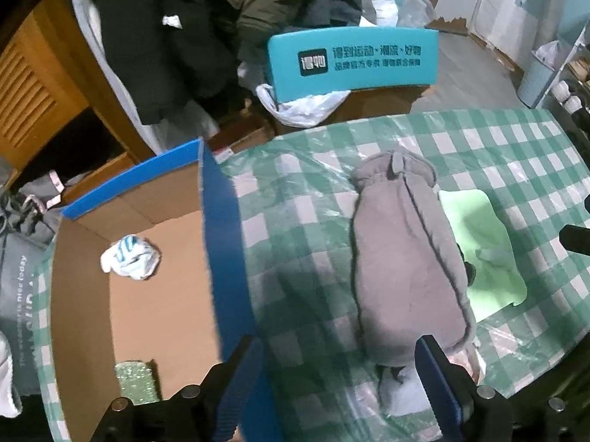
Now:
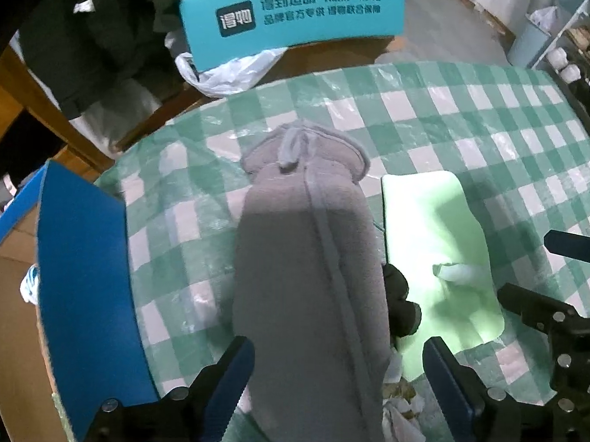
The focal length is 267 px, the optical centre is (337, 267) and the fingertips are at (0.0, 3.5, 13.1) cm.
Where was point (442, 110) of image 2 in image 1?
[473, 146]
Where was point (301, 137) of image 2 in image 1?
[402, 158]
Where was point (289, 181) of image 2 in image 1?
[394, 185]
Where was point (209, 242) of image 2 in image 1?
[325, 225]
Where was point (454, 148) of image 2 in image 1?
[483, 174]
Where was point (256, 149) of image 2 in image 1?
[367, 163]
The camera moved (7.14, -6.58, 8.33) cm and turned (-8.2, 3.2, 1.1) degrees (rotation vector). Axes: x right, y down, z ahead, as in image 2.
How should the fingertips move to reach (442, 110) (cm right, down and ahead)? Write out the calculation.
In image 1: (473, 146)
Lens distortion: too large to triangulate
Depth by eye ≈ 24.0 cm
Right of the camera ≈ 11.6 cm
Down from the camera ≈ -17.4 cm
Offset = (right, down, depth) - fingertips = (11.6, -17.4, 24.0) - (0.0, 3.5, 13.1) = (11.6, -20.9, 10.9) cm
Is that point where the fingertips would close? no
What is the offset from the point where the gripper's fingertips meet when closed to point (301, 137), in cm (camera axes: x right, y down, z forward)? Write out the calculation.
In image 1: (402, 158)
Lens distortion: too large to triangulate
Depth by eye ≈ 14.9 cm
Right of the camera ≈ -2.2 cm
Down from the camera ≈ -8.0 cm
Offset = (right, down, depth) - fingertips = (-2.2, -8.0, 14.9) - (0.0, 3.5, 13.1) = (-2.2, -11.5, 1.8) cm
Is that point where the fingertips would close? no
